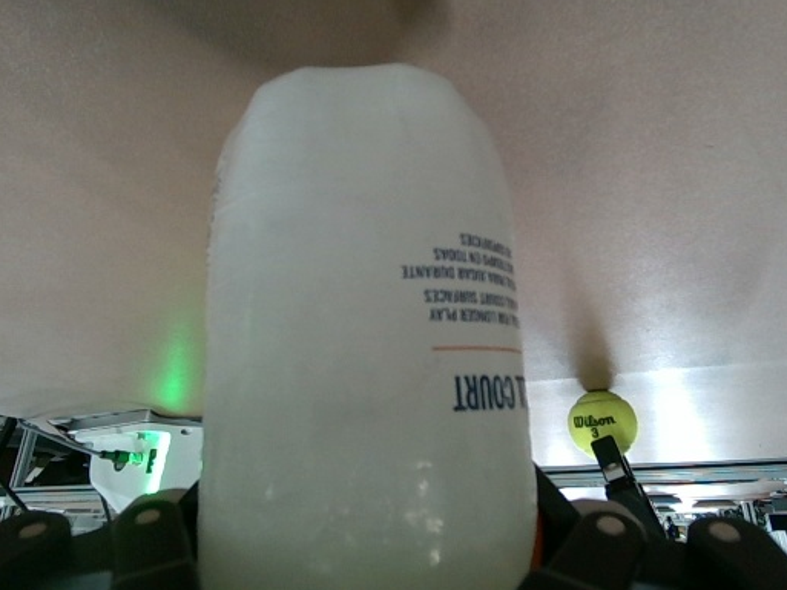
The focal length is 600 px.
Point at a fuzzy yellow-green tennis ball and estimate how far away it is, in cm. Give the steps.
Location: (600, 416)
Endpoints: (568, 425), (635, 419)
Size in pixels = sqrt((635 - 568)^2 + (425 - 419)^2) = 67 px
Physical size: about 6.5 cm
Distance from the camera = focal length * physical size / size in pixels = 600 * 6.5 / 67 = 58.2 cm
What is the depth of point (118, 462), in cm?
70.5
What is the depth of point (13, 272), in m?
0.322
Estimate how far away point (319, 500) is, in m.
0.098
